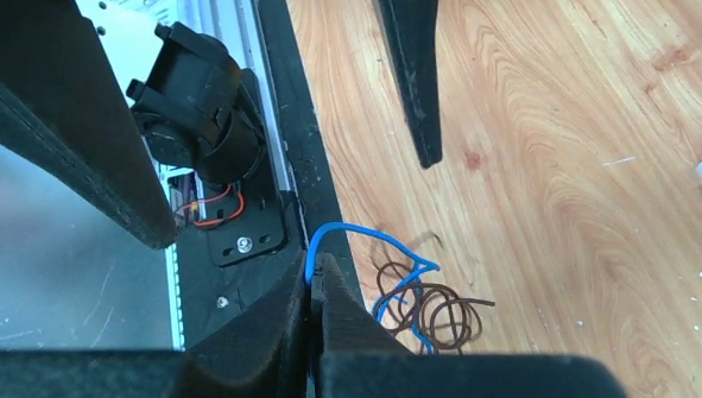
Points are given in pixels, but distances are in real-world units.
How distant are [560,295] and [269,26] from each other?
40.5cm

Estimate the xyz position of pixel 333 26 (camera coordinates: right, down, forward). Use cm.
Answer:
(-1.8, -17.4, 51.5)

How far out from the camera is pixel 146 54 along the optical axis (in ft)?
1.103

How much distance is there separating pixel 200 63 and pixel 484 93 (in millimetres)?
232

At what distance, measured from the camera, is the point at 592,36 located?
425mm

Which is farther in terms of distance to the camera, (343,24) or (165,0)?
(165,0)

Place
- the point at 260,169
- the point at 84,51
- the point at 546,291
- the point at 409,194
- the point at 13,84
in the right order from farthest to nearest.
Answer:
the point at 260,169 > the point at 409,194 > the point at 546,291 > the point at 84,51 > the point at 13,84

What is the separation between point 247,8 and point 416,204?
0.312 meters

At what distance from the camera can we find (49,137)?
112mm

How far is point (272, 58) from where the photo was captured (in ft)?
1.782

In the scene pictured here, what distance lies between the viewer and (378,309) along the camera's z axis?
38.5cm

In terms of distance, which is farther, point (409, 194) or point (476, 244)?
point (409, 194)

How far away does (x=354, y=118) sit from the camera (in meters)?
0.463

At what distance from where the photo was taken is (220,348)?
7.8 cm

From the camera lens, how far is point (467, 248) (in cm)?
38.7

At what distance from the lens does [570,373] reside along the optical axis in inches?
1.33

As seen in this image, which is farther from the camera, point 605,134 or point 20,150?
point 605,134

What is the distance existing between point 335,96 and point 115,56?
0.207 meters

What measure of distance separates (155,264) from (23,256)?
6.66 inches

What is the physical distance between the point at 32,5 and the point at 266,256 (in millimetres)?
326

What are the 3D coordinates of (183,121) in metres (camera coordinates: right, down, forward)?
(-0.114, -0.053, 0.345)

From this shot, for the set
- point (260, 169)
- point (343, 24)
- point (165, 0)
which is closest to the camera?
point (260, 169)

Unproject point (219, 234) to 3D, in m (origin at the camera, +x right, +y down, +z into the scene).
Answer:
(-0.116, 0.031, 0.447)
